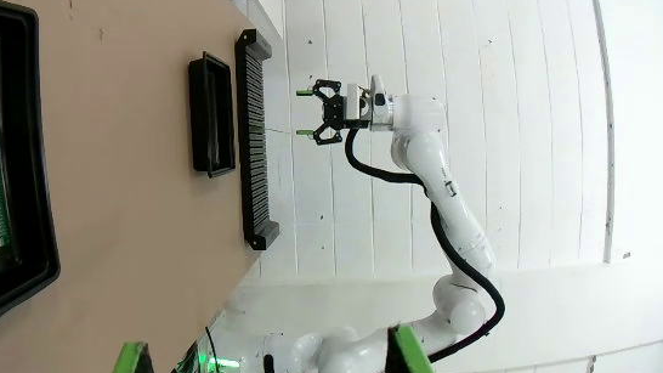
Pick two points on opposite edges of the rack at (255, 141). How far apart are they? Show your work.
Physical size ≈ 47.3 cm
Edges: (250, 29), (261, 250)
Size in pixels = √((261 − 250)² + (250 − 29)²) = 221 px
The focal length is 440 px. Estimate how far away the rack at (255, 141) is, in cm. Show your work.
Depth = focal length × physical size / size in pixels = 440 × 47.3 / 221 = 94.2 cm
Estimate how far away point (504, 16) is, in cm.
184.5
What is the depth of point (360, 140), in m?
2.039
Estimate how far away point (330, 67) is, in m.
2.018
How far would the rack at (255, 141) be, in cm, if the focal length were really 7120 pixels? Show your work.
Depth = focal length × physical size / size in pixels = 7120 × 47.3 / 221 = 1523.9 cm
